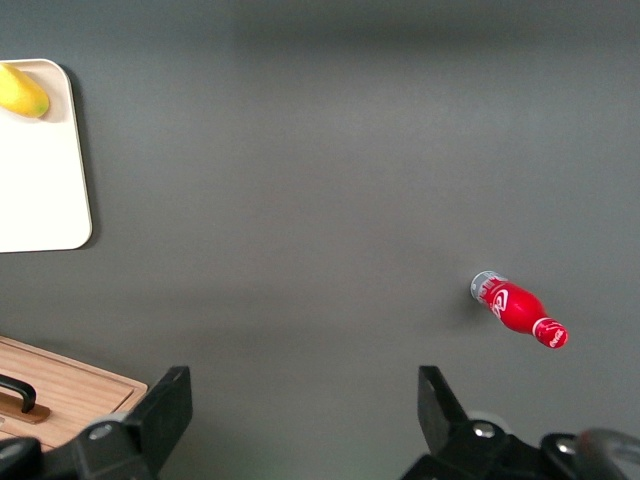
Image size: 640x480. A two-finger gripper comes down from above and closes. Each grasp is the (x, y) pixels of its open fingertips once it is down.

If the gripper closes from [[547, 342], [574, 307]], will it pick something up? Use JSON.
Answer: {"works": false, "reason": "slips"}

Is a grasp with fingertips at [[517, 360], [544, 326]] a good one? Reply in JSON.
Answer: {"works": false, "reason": "finger_hits_object"}

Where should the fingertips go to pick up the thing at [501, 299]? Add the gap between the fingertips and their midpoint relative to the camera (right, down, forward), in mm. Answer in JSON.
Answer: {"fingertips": [[523, 341], [550, 306]], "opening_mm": 49, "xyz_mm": [238, 94, 429]}

